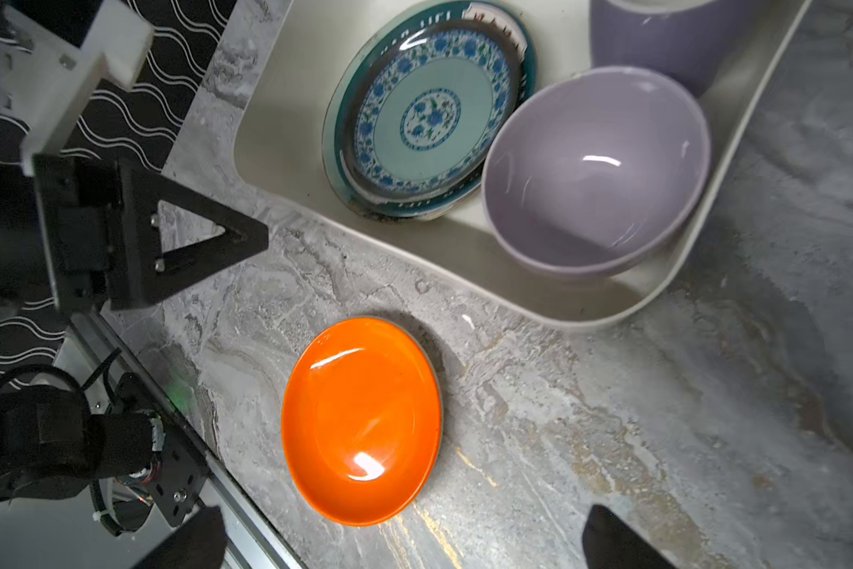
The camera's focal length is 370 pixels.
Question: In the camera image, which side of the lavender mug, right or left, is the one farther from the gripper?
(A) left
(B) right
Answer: B

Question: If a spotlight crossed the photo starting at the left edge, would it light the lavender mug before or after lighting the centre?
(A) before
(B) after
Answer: B

